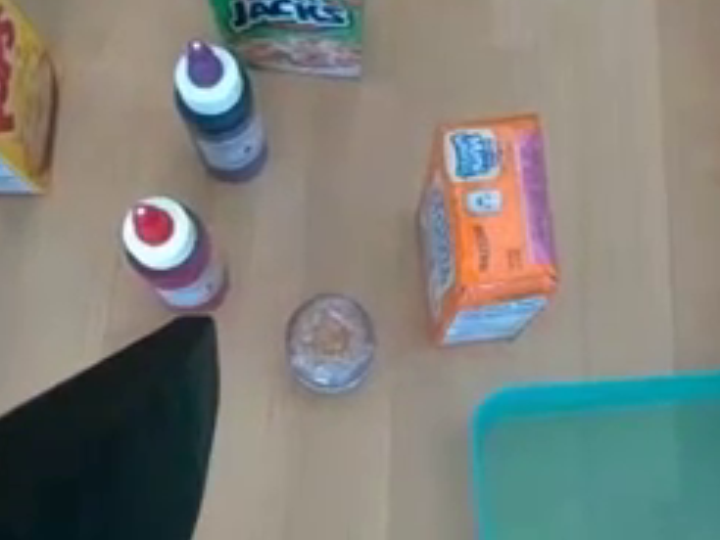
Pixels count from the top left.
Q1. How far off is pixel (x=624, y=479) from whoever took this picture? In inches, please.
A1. 18.2 inches from the camera.

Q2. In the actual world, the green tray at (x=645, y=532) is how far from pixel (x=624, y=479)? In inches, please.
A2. approx 1.0 inches

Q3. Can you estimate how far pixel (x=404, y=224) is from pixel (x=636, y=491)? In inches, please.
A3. Best guess: 6.8 inches.

